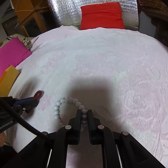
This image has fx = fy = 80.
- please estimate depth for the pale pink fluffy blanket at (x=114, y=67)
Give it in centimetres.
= 17.9
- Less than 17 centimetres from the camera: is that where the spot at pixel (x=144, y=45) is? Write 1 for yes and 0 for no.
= 0
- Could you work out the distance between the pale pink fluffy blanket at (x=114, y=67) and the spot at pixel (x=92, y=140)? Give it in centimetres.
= 16.5
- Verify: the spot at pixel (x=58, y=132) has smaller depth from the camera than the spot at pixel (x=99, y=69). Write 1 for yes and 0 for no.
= 1
